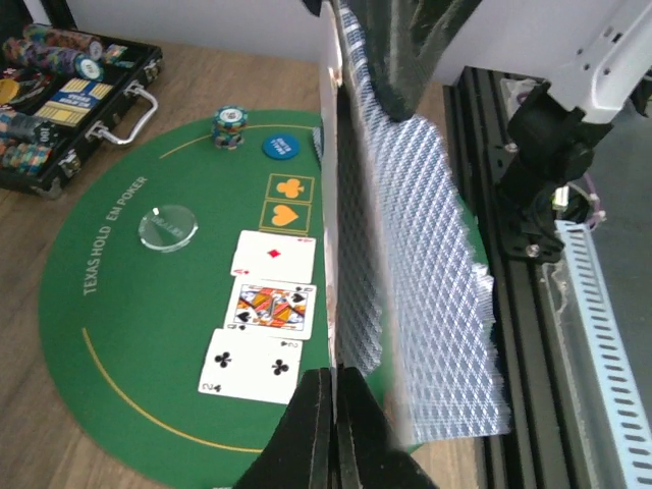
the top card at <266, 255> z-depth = 43.7 centimetres
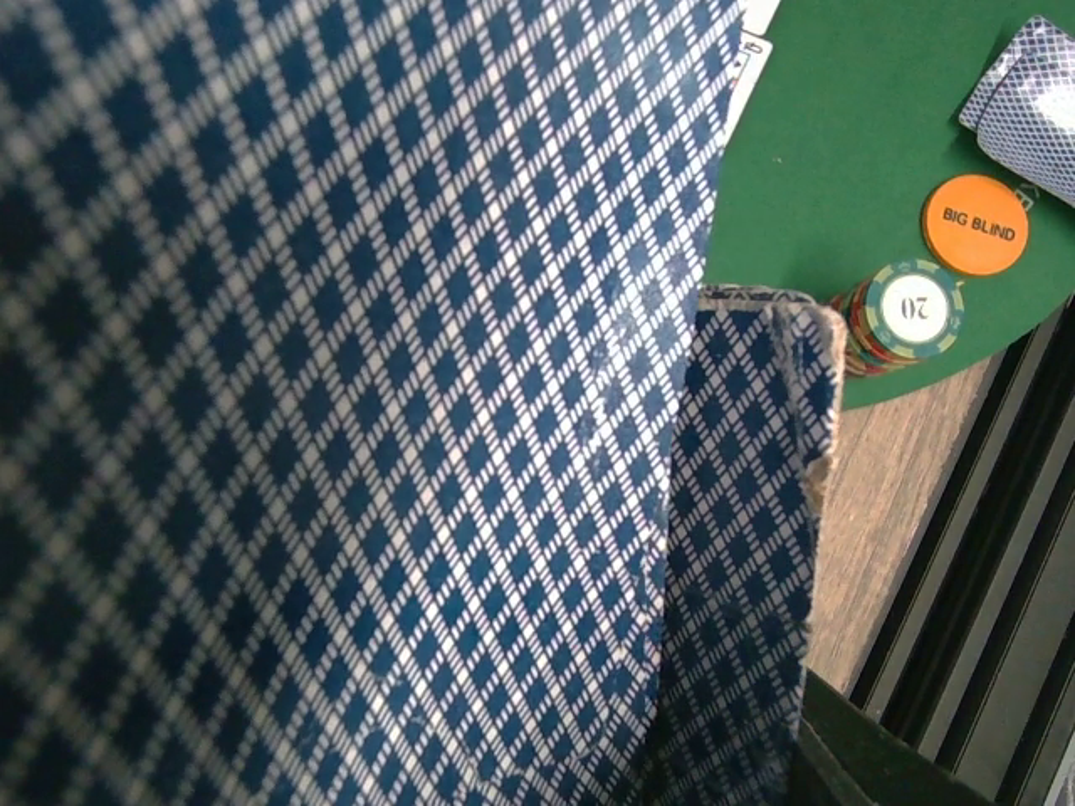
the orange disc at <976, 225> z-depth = 30.5 centimetres
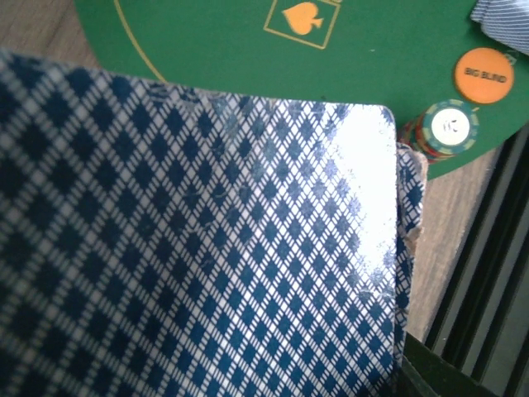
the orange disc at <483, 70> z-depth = 27.4 centimetres
